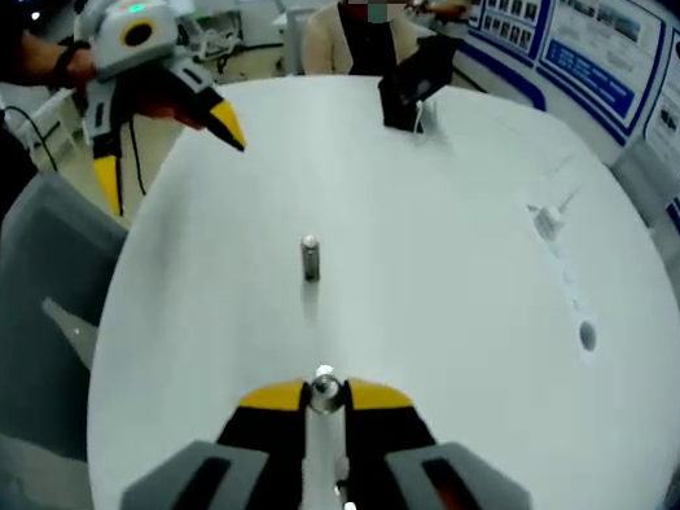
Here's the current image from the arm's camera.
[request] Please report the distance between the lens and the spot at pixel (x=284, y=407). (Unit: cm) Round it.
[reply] 8 cm
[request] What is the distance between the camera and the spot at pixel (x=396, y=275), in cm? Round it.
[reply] 27 cm
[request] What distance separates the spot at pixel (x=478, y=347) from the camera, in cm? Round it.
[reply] 23 cm
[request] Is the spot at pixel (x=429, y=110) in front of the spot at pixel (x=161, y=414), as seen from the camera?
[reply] No
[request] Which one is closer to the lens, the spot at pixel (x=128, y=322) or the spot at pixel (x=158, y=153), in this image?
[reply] The spot at pixel (x=128, y=322)
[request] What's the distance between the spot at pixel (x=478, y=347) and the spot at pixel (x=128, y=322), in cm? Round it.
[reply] 36 cm
